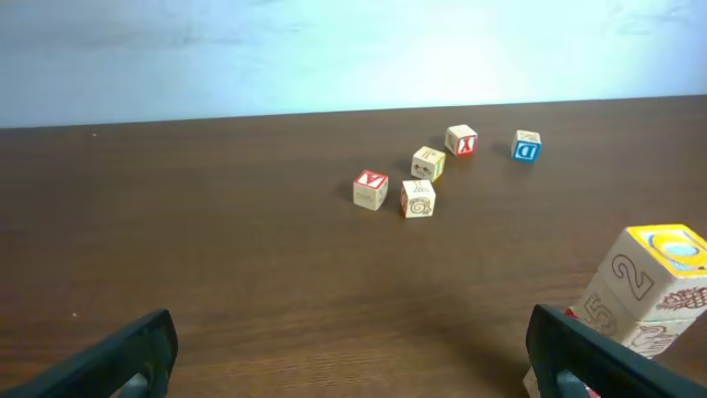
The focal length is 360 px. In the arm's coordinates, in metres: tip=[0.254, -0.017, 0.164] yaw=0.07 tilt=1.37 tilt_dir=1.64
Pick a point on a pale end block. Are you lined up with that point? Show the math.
Pale end block: pixel (652, 271)
Where the gripper would land if lowered vertically: below the picture
Gap right in the picture ~ 0.128 m
Gap up in the picture ~ 0.046 m
Picture right, in the arm's axes = (cos(yaw), sin(yaw)) = (cos(0.07), sin(0.07)) = (0.998, 0.070)
Picture up, in the arm's axes = (-sin(yaw), cos(yaw)) = (-0.070, 0.998)
Move = gap right * picture right + gap up * picture up = 0.128 * (0.998, 0.070) + 0.046 * (-0.070, 0.998) = (0.125, 0.055) m
New position = tip + move = (0.254, -0.017) + (0.125, 0.055) = (0.379, 0.038) m
Distance to move = sqrt(0.125**2 + 0.055**2) = 0.137 m
Lined up (within 0.02 m)? 0.137 >= 0.02, so no
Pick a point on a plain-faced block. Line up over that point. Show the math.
Plain-faced block: pixel (371, 181)
Where the gripper would land if lowered vertically: below the picture
Gap right in the picture ~ 0.021 m
Gap up in the picture ~ 0.273 m
Picture right, in the arm's axes = (cos(yaw), sin(yaw)) = (cos(0.07), sin(0.07)) = (0.998, 0.070)
Picture up, in the arm's axes = (-sin(yaw), cos(yaw)) = (-0.070, 0.998)
Move = gap right * picture right + gap up * picture up = 0.021 * (0.998, 0.070) + 0.273 * (-0.070, 0.998) = (0.002, 0.274) m
New position = tip + move = (0.254, -0.017) + (0.002, 0.274) = (0.256, 0.257) m
Distance to move = sqrt(0.002**2 + 0.274**2) = 0.274 m
Lined up already (within 0.02 m)? 0.274 >= 0.02, so no
